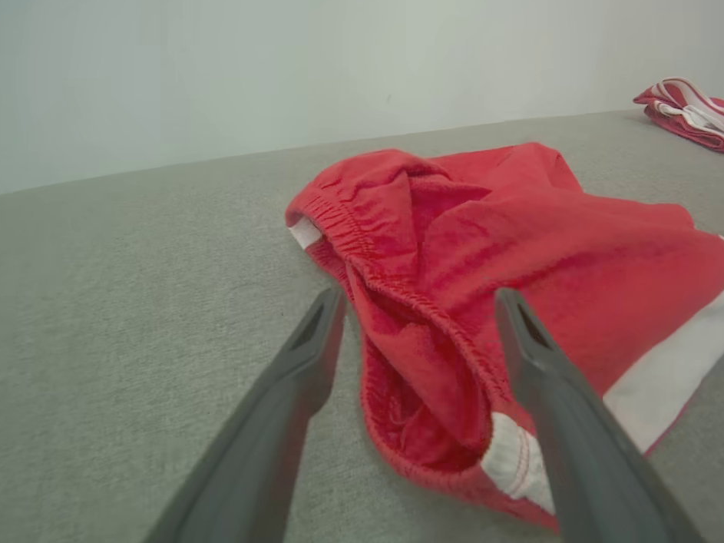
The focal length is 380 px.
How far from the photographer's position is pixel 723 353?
180 mm

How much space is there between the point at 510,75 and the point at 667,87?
265 millimetres

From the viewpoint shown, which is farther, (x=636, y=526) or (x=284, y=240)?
(x=284, y=240)

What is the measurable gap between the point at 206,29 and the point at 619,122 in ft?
1.80

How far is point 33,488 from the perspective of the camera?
155mm

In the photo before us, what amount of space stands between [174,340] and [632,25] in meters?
0.88

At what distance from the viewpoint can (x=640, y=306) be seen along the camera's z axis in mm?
162

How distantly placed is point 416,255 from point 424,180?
0.05m

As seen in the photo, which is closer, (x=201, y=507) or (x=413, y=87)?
(x=201, y=507)

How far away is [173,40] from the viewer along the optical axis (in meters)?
0.51

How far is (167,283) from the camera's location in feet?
0.78

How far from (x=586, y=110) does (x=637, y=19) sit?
171mm

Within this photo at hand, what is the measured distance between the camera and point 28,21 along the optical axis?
18.31 inches

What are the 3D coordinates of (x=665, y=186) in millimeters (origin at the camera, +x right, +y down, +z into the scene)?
(275, -79, 309)

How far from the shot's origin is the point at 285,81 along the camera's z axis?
565 mm

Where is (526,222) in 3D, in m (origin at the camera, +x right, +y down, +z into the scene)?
(0.083, -0.025, 0.182)

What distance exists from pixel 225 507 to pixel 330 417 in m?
0.11

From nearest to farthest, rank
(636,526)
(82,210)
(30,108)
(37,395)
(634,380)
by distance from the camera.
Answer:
(636,526) → (634,380) → (37,395) → (82,210) → (30,108)

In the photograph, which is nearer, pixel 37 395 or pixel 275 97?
pixel 37 395

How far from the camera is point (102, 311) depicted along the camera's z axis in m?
0.22

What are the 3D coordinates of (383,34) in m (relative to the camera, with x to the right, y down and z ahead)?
(0.033, -0.349, 0.559)

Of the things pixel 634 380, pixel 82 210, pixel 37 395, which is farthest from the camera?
pixel 82 210

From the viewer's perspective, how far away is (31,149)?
0.53 m
